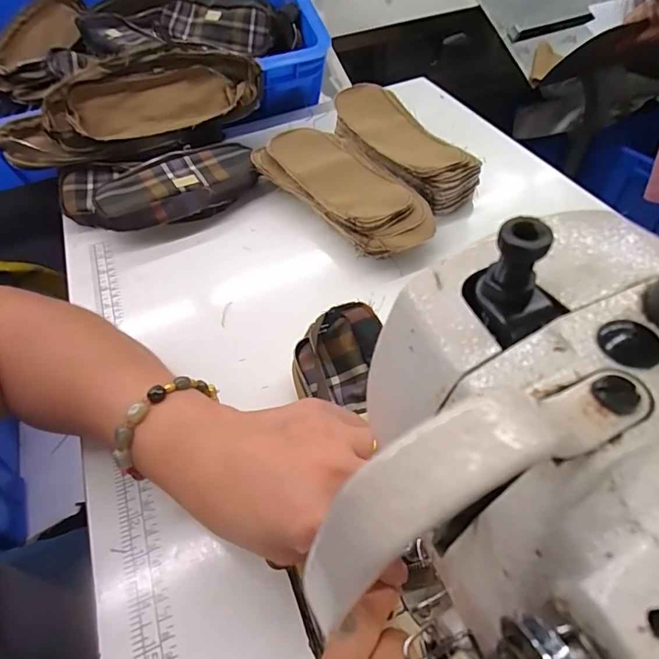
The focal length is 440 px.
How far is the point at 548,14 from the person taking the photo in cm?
90.3

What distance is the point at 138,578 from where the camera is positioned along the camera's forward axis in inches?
10.44

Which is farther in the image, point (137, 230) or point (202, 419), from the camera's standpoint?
point (137, 230)

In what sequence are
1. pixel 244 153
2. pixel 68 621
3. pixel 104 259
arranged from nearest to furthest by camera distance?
pixel 68 621, pixel 104 259, pixel 244 153

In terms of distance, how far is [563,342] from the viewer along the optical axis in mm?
85

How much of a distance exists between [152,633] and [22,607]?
156 millimetres

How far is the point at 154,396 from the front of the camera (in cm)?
25.3

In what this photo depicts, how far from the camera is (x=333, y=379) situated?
0.322 metres

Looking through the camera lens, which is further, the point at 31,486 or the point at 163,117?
the point at 31,486

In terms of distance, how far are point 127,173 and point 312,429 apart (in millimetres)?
387

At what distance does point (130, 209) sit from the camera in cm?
43.8

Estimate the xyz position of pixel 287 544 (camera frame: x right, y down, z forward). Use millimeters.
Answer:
(-20, 104, 210)

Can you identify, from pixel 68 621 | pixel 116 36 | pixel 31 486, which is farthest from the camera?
pixel 31 486

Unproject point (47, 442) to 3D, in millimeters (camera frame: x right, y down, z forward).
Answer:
(-462, 185, 715)

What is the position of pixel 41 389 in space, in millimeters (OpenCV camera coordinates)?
(-177, 37, 269)

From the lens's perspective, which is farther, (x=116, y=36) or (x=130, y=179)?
(x=116, y=36)

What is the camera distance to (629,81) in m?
1.163

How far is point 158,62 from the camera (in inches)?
19.22

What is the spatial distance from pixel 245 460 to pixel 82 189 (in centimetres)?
39.7

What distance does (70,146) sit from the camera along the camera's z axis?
1.534ft

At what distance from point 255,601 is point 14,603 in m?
0.213

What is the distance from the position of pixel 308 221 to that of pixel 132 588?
1.139 ft

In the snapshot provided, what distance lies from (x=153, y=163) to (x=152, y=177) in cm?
1.8
